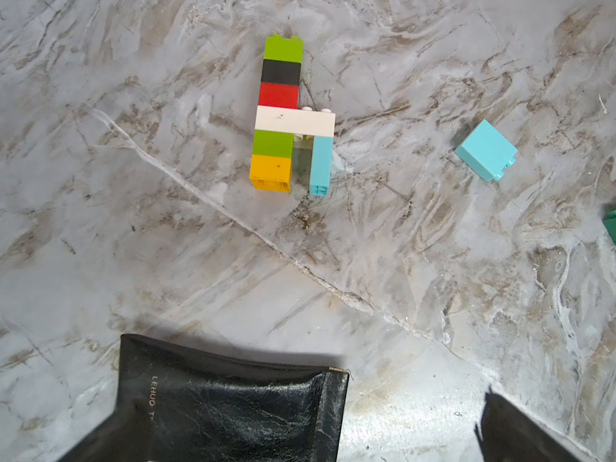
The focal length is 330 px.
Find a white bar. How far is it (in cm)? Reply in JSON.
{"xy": [302, 122], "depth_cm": 27.3}
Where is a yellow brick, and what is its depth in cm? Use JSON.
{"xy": [269, 167], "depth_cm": 26.7}
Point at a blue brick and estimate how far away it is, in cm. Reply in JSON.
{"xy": [484, 151], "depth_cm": 29.0}
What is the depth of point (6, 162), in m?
0.30
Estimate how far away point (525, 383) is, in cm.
27.8
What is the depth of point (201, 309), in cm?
28.1
